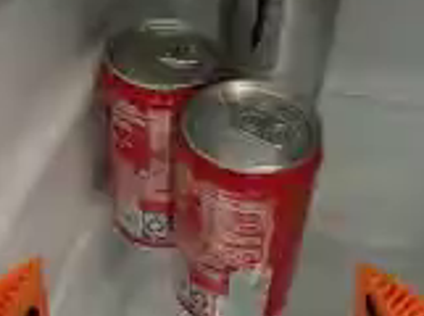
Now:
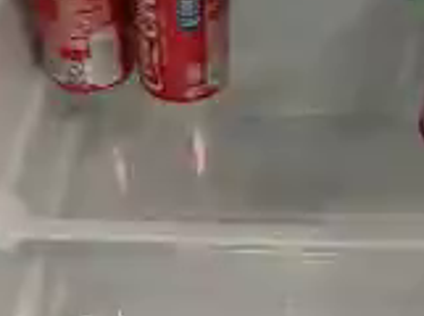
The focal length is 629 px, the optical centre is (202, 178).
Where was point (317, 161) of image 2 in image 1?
hidden
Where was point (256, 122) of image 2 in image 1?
[335, 249]
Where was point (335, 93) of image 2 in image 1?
out of view
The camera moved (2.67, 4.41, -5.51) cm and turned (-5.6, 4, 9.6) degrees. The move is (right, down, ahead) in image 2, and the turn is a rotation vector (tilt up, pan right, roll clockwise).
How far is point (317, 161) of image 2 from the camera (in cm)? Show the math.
Same point in image 1: hidden, so can't triangulate
Depth by eye ≈ 57.5 cm
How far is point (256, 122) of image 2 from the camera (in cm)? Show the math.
Same point in image 1: (335, 249)
Lens distortion: small
With the camera's turn undone = (335, 249) rotated by (5.6, -4, -9.6) degrees = (294, 168)
Parallax in y = 168 − 122 = 46 px
Pixels from centre = 168 − 178 = -10 px
Depth = (focal length × move down − pixels from centre × move ahead) ÷ parallax = (629 × 4.41 − (-10) × (-5.51)) ÷ 46 = (2773.89 − 55.1) ÷ 46 = 2718.79 ÷ 46 = 59.1 cm
